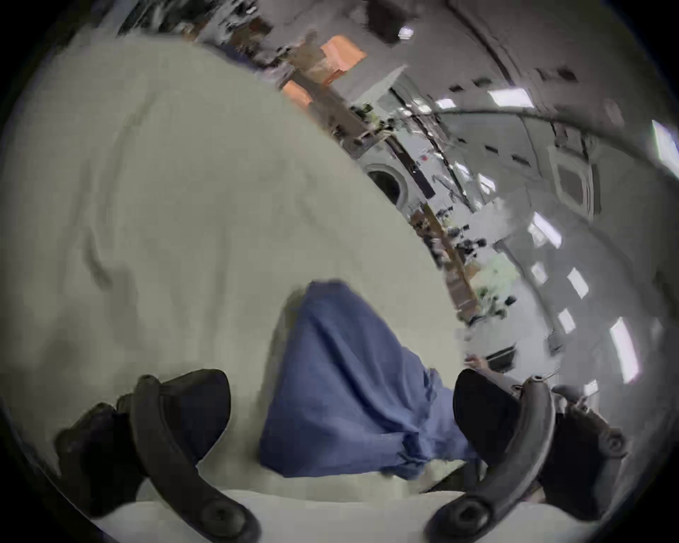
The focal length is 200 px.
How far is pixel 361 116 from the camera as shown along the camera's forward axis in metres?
2.082

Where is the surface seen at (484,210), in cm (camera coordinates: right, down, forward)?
(496.8, -213.3, 555.3)

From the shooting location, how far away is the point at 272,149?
0.285 meters

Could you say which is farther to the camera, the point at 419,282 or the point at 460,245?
the point at 460,245

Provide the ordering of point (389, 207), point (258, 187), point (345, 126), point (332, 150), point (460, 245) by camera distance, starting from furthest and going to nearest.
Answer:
point (460, 245), point (345, 126), point (389, 207), point (332, 150), point (258, 187)

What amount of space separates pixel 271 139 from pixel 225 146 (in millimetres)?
133

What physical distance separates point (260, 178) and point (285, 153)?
0.128 metres

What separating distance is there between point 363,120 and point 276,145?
8.399 feet

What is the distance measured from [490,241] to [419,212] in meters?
6.225

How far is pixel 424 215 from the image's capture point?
59.89 inches

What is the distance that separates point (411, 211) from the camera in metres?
1.486

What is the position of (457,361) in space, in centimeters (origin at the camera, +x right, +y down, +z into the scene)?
(41.8, 32.0, 59.5)

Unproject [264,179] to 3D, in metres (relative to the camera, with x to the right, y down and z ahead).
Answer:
(-0.097, -0.120, 0.231)

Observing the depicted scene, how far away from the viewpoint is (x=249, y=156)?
0.745 feet

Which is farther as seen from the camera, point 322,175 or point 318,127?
point 318,127

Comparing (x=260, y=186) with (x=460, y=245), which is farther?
(x=460, y=245)

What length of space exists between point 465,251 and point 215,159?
482.6 centimetres

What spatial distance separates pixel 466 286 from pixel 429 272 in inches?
54.39

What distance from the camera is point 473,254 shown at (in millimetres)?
3849

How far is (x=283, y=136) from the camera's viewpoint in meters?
0.354

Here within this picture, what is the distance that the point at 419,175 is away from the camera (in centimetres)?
128.1

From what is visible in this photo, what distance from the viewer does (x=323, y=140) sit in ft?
2.028

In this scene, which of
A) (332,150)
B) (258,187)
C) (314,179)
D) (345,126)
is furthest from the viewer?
(345,126)
